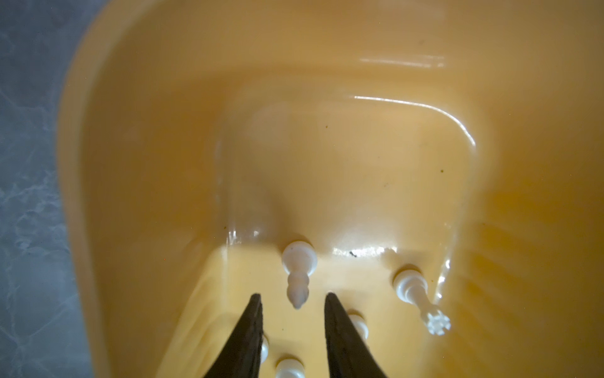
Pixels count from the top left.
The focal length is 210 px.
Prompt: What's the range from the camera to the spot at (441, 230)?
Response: 4.6 inches.

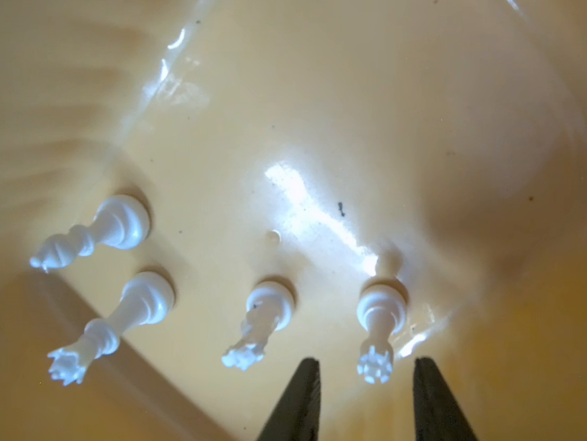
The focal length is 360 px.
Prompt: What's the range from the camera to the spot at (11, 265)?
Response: 6.7 inches.

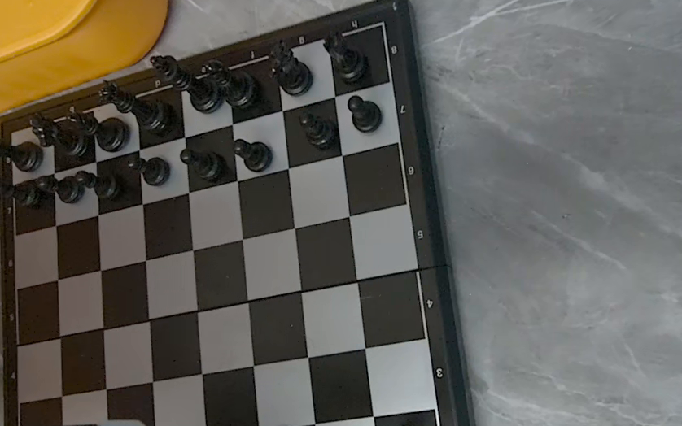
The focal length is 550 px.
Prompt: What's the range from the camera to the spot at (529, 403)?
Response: 10.1 inches.

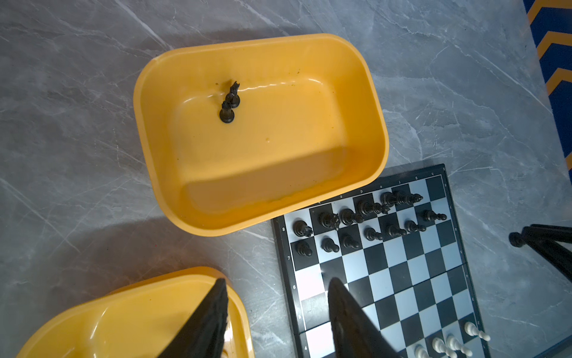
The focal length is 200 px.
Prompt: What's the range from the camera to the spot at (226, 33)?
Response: 10.5 inches.

